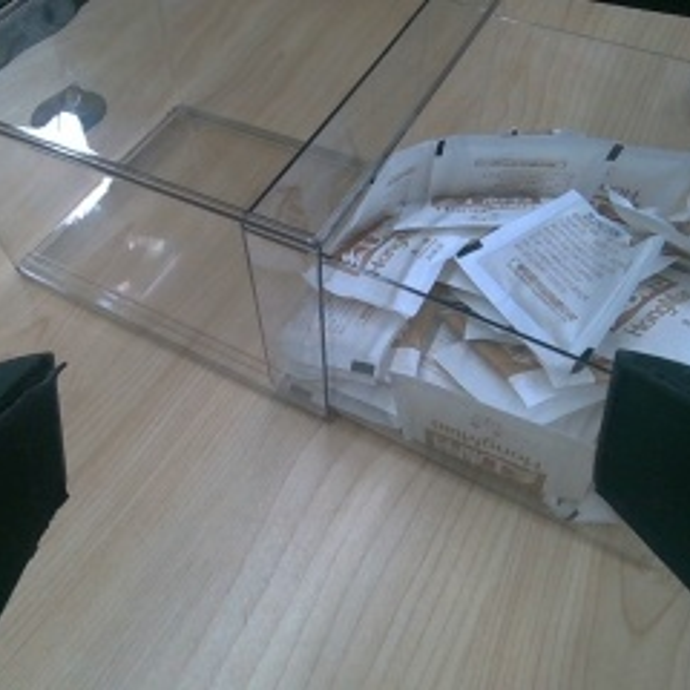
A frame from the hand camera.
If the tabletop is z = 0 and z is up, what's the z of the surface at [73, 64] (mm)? ~70 millimeters
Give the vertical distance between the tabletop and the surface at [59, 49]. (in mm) ~81 millimeters
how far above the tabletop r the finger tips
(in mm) ~140 millimeters
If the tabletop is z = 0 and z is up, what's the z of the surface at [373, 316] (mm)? ~50 millimeters
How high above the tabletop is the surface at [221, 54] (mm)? ~18 millimeters
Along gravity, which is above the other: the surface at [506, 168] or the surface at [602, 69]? the surface at [602, 69]
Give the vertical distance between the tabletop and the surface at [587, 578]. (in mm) ~0 millimeters
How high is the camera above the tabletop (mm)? ~239 millimeters
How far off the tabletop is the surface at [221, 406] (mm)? ~0 millimeters
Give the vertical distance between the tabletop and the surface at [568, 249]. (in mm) ~74 millimeters
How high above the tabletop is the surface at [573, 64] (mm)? ~92 millimeters
